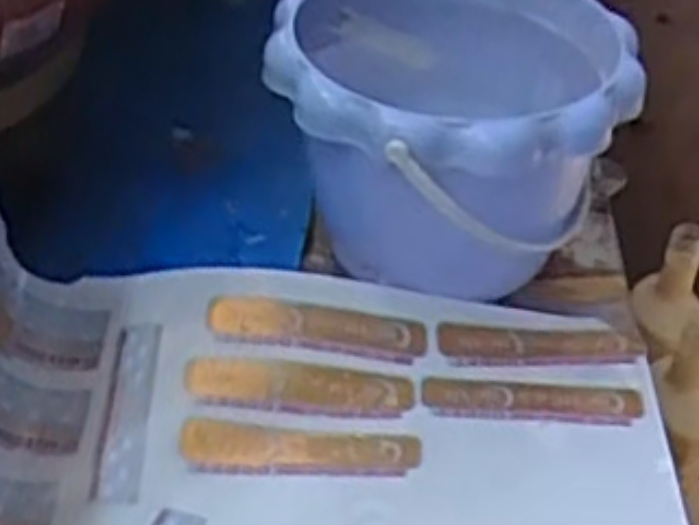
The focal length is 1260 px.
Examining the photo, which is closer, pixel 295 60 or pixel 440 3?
pixel 295 60

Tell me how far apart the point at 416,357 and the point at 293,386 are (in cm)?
5.6

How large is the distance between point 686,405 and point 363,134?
63.1 centimetres

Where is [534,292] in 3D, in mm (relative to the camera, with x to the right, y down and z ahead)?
(82, 13, 557)

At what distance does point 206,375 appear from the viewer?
0.504 meters

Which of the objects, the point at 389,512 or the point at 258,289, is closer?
the point at 389,512

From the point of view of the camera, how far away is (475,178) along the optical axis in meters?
0.478

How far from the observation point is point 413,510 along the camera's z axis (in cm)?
47.1

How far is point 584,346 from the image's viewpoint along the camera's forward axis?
1.783 feet

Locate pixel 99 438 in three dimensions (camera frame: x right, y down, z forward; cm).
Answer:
(-9.4, 6.7, 48.6)

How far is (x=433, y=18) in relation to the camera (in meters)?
0.576

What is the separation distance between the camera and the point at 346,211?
53.7 cm

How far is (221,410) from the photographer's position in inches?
19.46

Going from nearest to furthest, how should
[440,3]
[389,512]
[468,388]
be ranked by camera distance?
[389,512] → [468,388] → [440,3]

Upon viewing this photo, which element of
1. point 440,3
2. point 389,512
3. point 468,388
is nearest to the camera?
point 389,512

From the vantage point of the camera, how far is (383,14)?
57.1cm

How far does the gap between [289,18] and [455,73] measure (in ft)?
0.267

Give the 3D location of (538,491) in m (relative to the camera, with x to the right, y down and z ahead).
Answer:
(0.073, 0.088, 0.483)

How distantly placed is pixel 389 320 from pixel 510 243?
63mm

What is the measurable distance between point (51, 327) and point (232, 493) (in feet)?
0.359

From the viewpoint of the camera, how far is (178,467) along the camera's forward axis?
48.0cm

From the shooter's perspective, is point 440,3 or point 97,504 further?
point 440,3

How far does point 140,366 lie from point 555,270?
7.57 inches
